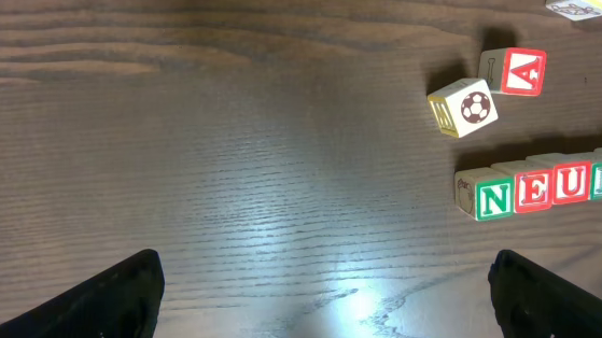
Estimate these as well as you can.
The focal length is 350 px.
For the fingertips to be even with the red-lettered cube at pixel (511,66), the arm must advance 16 cm.
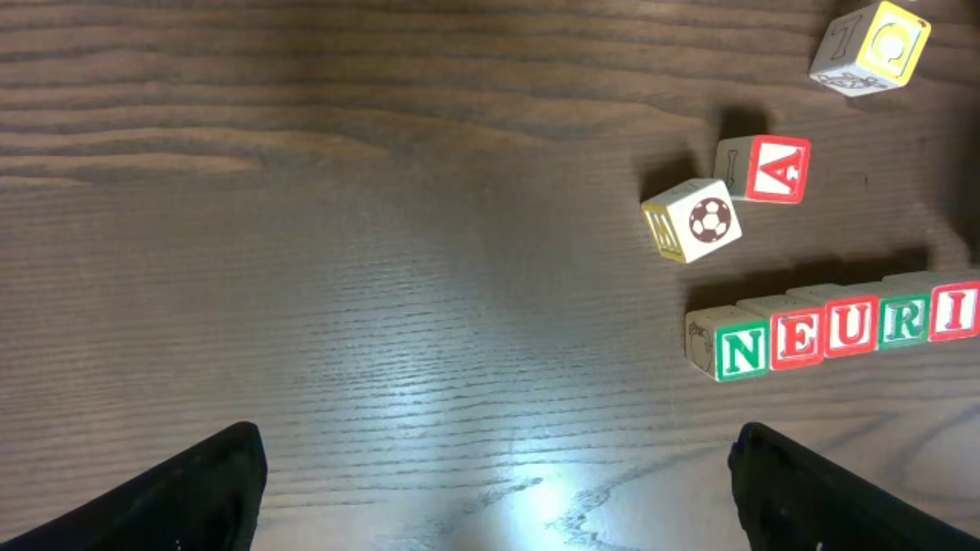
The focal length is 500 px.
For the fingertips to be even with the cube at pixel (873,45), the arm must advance 18 cm.
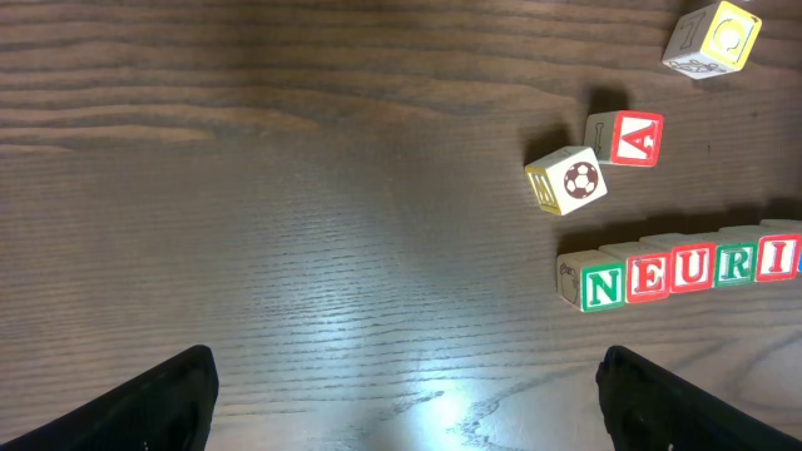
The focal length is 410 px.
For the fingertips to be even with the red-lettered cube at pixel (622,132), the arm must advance 16 cm.
